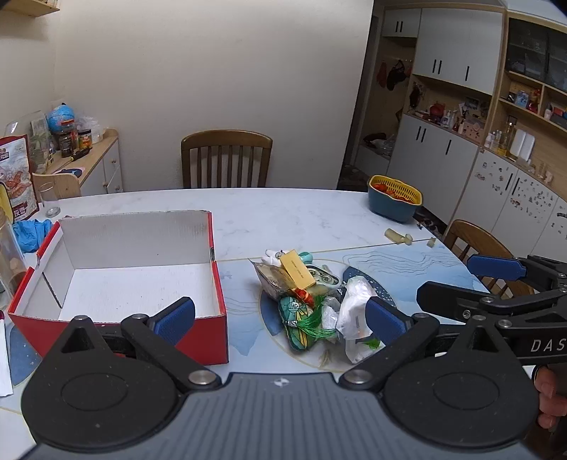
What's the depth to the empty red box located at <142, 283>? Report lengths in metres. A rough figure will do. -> 0.40 m.
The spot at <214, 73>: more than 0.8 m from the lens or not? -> Yes.
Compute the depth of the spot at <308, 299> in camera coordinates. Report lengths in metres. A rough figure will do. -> 0.37 m.
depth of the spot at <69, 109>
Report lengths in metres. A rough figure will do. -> 0.81 m.
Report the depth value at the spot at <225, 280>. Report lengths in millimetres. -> 444 mm.
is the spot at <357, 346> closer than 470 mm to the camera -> Yes.
